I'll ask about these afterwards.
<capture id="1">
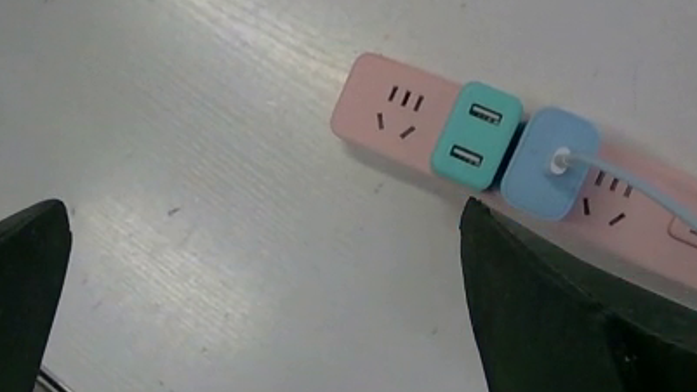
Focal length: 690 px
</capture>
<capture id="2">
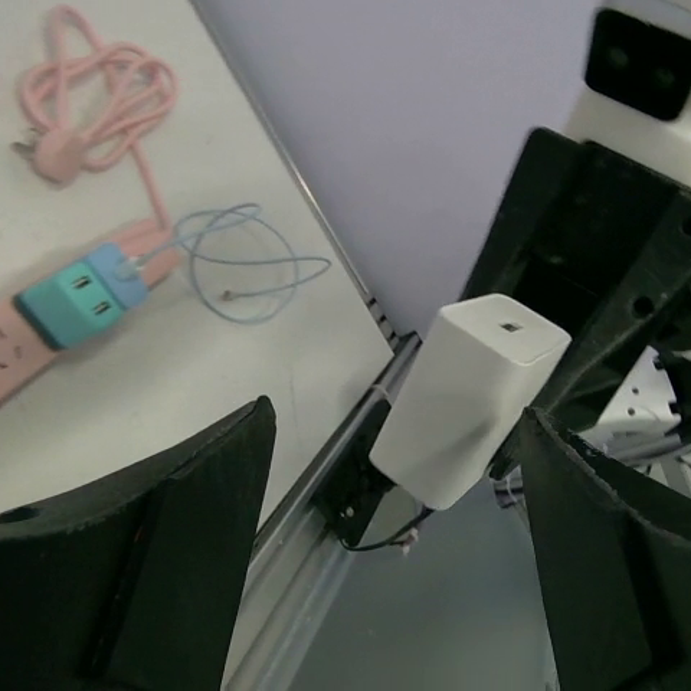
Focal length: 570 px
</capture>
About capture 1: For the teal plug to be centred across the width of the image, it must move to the left.
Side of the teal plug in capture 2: left.
